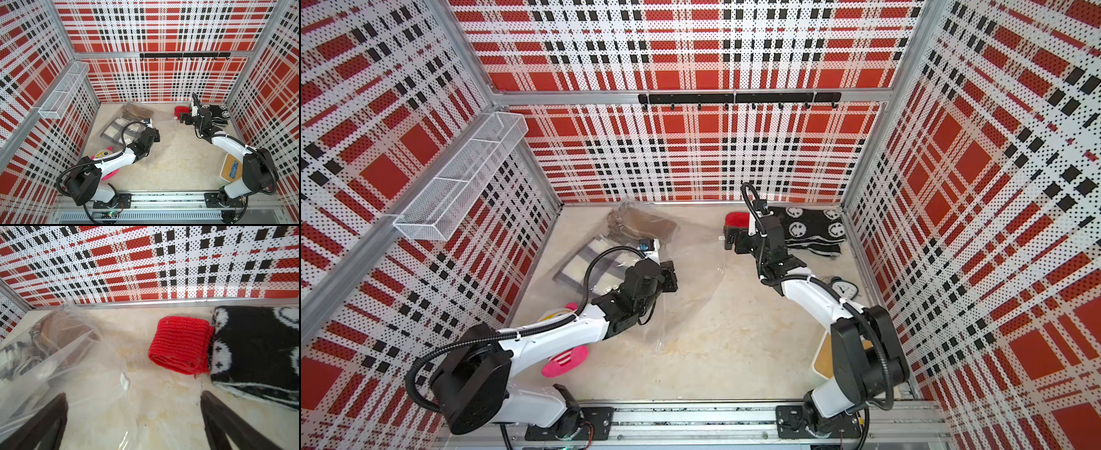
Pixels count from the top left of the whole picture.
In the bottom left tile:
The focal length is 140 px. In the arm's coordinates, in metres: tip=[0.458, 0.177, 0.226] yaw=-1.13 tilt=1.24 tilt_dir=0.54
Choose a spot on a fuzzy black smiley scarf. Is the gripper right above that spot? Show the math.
Fuzzy black smiley scarf: at (262, 350)
Spot straight below the gripper: (164, 442)
Offset right in the image ≈ 0.191 m
Offset up in the image ≈ 0.109 m
Image right, in the arm's axes = (cos(yaw), sin(yaw)) = (cos(-1.13), sin(-1.13)) = (0.427, -0.904)
Image up, in the arm's axes = (-sin(yaw), cos(yaw)) = (0.904, 0.427)
Move = offset right * image right + offset up * image up = 0.191 * (0.427, -0.904) + 0.109 * (0.904, 0.427) = (0.180, -0.126) m
New position = tip + move = (0.458, 0.177) + (0.180, -0.126) = (0.638, 0.051) m
Distance to move = sqrt(0.180^2 + (-0.126)^2) = 0.220 m
Lined up (within 0.02 m)? 0.220 >= 0.02, so no
